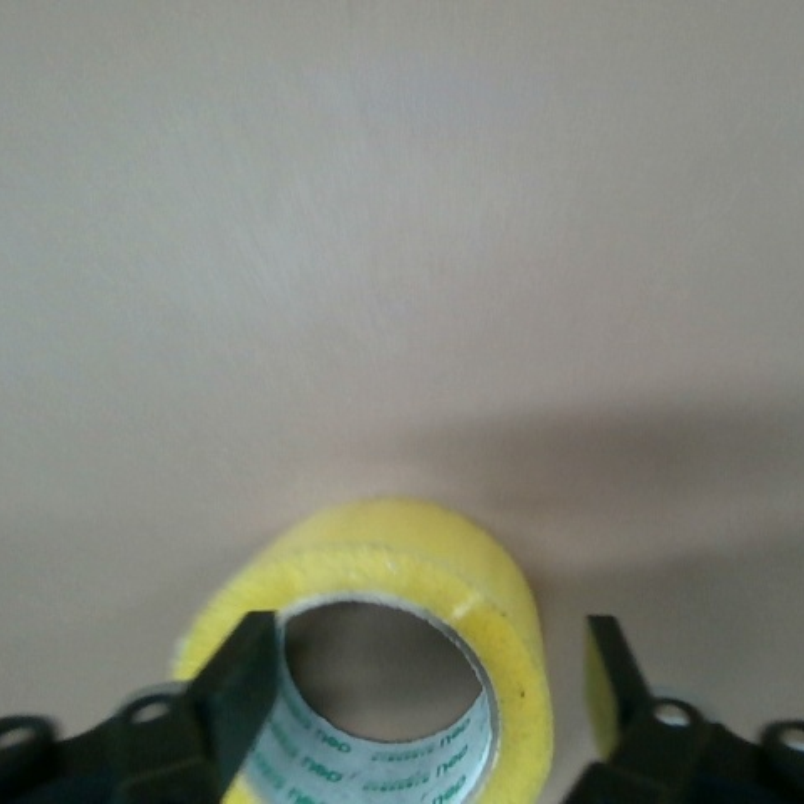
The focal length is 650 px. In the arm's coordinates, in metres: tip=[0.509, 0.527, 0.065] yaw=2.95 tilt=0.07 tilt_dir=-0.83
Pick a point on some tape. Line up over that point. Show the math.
Tape: at (411, 556)
Where the gripper would land: (437, 640)
Gap right in the picture: about -0.005 m
Gap up in the picture: about 0.022 m
Picture right, in the arm's axes = (cos(yaw), sin(yaw)) = (cos(2.95), sin(2.95)) = (-0.982, 0.190)
Picture up, in the arm's axes = (-sin(yaw), cos(yaw)) = (-0.190, -0.982)
Move = gap right * picture right + gap up * picture up = -0.005 * (-0.982, 0.190) + 0.022 * (-0.190, -0.982) = (0.001, -0.023) m
Goal = tip + move = (0.509, 0.527) + (0.001, -0.023) = (0.510, 0.504) m
Length of the move = sqrt(0.001^2 + (-0.023)^2) = 0.023 m
Lined up before the move (within 0.02 m)? 0.023 >= 0.02, so no
